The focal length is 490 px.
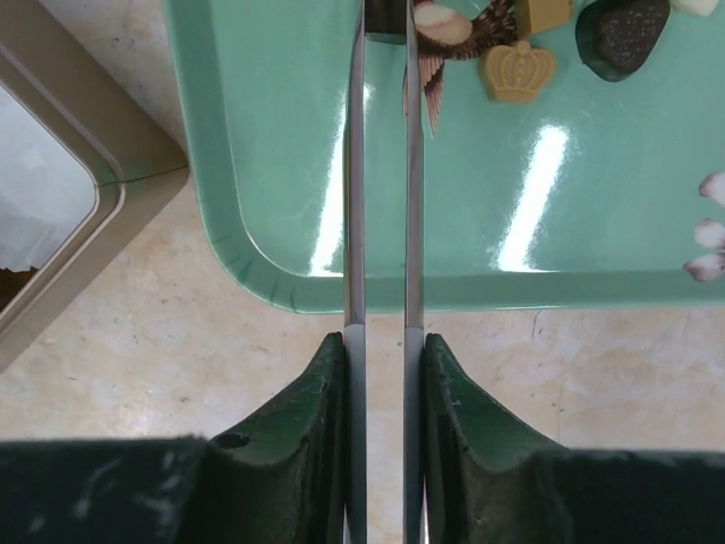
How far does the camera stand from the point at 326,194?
0.219 m

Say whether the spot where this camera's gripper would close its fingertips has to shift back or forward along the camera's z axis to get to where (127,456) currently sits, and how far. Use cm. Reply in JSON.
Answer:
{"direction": "back", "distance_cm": 11.4}

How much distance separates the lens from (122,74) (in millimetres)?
216

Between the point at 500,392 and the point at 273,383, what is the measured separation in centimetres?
11.7

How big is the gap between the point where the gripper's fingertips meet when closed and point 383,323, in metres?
0.092

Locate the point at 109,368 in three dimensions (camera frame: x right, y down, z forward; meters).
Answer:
(-0.132, 0.051, 0.267)

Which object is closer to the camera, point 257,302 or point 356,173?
point 356,173

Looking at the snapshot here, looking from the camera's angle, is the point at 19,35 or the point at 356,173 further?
the point at 19,35

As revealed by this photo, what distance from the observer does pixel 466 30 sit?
0.190 metres

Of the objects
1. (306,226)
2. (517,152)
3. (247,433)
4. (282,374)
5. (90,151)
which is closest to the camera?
(247,433)

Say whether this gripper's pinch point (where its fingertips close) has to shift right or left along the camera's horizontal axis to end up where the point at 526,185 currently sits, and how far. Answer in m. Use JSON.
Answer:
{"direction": "right", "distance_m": 0.062}

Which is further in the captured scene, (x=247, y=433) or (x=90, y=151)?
(x=90, y=151)

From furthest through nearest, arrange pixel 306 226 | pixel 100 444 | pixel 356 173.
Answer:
pixel 306 226, pixel 356 173, pixel 100 444

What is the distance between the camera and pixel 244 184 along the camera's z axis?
0.728ft

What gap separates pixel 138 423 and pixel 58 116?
172mm

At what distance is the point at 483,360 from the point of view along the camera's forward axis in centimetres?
24.1

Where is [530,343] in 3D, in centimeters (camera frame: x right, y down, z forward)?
(8.3, 3.5, 23.5)

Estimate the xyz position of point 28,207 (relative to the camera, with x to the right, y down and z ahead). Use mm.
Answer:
(-153, -29, 237)

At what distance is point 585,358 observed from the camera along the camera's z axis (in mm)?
235

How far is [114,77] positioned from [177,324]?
0.380 feet

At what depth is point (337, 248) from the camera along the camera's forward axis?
22.7cm

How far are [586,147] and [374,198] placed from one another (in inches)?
3.65

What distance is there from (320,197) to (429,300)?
67mm

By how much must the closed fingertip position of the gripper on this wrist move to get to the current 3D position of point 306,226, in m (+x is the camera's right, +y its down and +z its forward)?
(-0.034, -0.042, 0.076)

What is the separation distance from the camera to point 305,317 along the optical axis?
245mm

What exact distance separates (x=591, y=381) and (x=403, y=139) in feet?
0.498

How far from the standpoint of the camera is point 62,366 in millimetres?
270
